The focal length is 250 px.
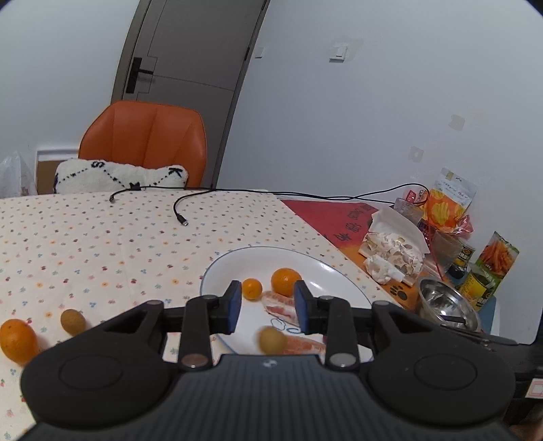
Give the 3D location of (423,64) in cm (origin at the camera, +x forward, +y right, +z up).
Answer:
(68.2, 58.6, 62.0)

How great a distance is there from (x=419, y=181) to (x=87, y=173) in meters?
1.120

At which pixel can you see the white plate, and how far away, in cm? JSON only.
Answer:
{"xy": [327, 283], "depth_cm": 33.7}

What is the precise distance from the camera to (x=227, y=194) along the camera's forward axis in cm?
58.9

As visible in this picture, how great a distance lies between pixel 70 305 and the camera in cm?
19.5

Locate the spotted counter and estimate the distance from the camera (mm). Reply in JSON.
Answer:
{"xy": [102, 244], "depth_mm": 297}

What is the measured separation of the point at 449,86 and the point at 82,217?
1.102 m

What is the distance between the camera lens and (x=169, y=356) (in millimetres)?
199

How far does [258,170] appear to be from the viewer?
4.987ft

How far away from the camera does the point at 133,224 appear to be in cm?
36.7

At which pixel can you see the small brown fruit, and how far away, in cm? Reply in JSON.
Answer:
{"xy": [272, 339], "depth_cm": 23.4}

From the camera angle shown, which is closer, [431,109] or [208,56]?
[431,109]

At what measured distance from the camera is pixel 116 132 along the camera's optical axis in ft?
2.402

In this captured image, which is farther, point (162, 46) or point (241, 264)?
point (162, 46)

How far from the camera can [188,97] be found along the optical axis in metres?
1.479

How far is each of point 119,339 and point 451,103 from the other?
1.001 m

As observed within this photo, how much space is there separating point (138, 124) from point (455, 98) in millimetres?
1132

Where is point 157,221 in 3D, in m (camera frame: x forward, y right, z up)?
(0.395, -0.188, 0.008)

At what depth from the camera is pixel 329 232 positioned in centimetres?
56.8
